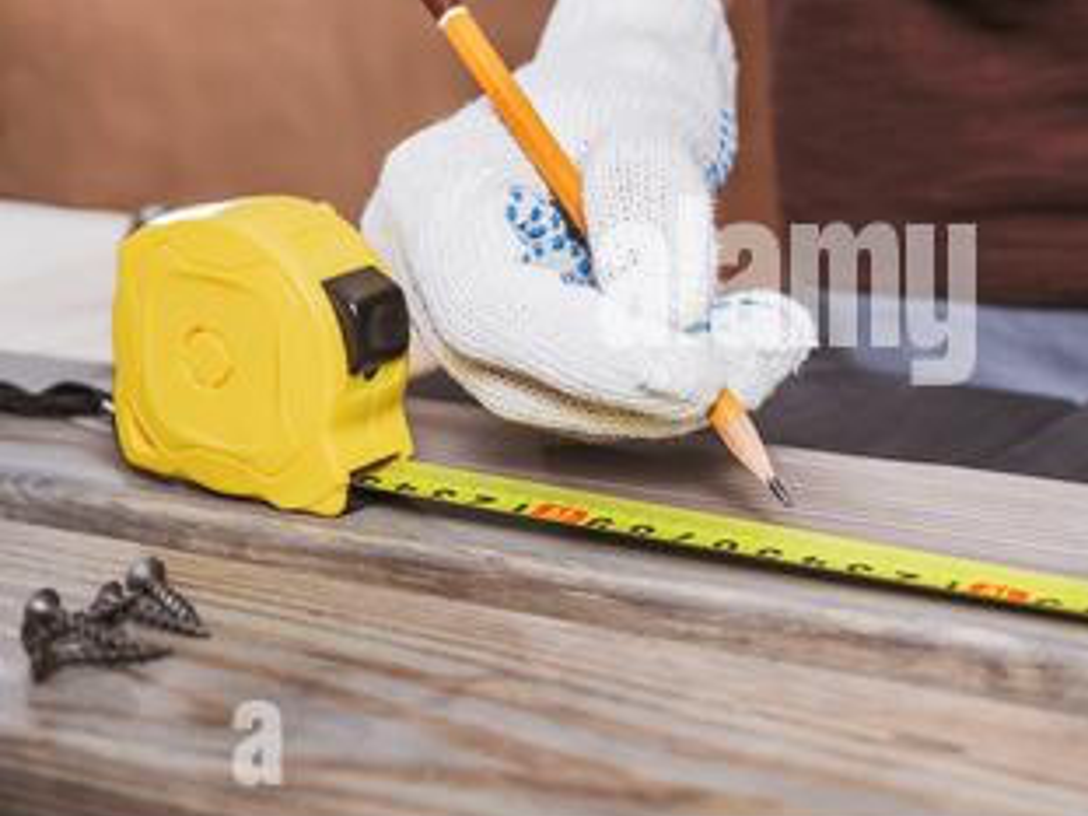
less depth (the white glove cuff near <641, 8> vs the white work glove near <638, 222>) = white work glove
